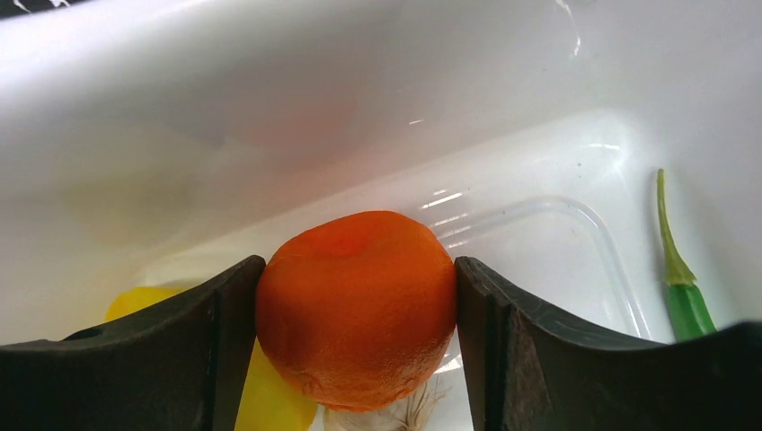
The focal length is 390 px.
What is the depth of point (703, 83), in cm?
14.0
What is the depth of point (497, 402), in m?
0.099
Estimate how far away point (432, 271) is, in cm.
12.3
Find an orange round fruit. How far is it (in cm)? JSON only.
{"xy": [356, 289], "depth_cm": 11.2}
